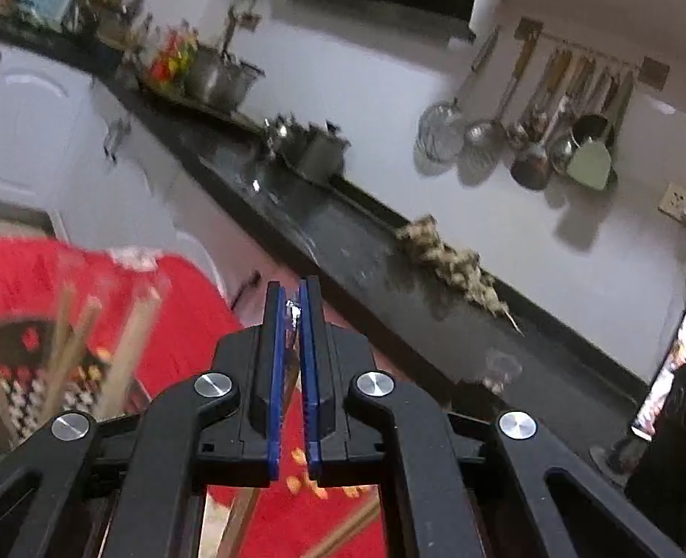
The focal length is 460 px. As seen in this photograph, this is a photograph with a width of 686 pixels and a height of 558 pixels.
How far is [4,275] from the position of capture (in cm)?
44.5

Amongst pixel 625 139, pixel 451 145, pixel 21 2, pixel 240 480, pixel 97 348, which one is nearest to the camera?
pixel 240 480

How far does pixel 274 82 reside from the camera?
5.207 feet

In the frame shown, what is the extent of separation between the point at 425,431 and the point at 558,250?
1033mm

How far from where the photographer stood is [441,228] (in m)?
1.17

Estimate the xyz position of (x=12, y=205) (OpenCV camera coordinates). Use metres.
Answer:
(-1.267, -0.230, 1.405)

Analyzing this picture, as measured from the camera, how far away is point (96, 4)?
1521 millimetres

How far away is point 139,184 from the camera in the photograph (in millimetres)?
1039

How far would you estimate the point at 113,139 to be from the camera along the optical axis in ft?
3.81

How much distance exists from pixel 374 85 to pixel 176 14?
1.25 m

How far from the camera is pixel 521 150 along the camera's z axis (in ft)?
3.38

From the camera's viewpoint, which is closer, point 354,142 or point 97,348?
point 97,348

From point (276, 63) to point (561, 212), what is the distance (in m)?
1.20

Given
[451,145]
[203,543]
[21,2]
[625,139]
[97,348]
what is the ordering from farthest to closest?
1. [21,2]
2. [451,145]
3. [625,139]
4. [97,348]
5. [203,543]

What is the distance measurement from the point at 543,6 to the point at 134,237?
4.013ft

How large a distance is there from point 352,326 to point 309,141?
798 mm

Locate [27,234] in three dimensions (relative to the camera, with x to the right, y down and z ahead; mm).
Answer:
(-1194, -121, 1432)

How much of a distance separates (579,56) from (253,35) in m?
1.34

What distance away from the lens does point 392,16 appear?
4.173ft

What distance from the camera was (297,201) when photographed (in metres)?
0.95

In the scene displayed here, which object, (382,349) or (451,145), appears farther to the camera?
(451,145)

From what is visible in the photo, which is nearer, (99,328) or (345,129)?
(99,328)

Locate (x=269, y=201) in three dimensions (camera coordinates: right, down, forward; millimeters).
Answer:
(-135, -141, 820)
